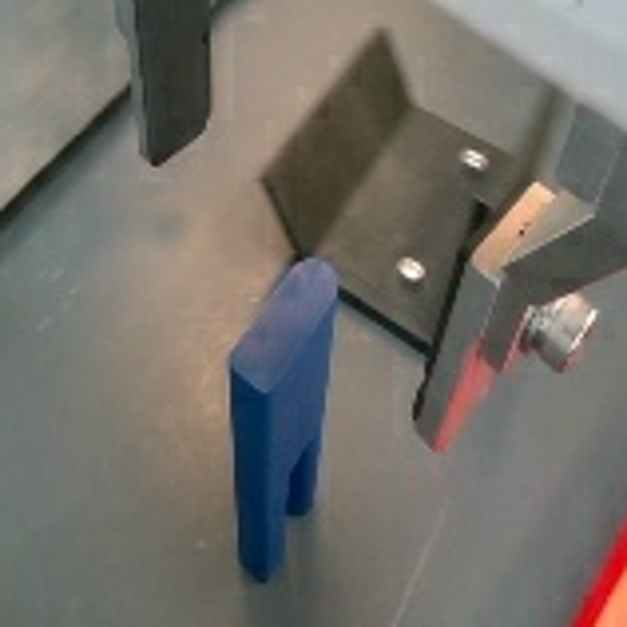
<question>Give me the direct distance from pixel <501, 343> to pixel <81, 291>. I need it in centimetres.</question>
<answer>~25.0 cm</answer>
<question>Taking depth into account, what's the distance between pixel <505, 315> and pixel <29, 561> in centimetres?</question>
<answer>I get 21.0 cm.</answer>
<question>in the picture how much farther away pixel <208, 192> is than pixel <505, 315>
I need it in centimetres.</question>
<answer>by 24.3 cm</answer>
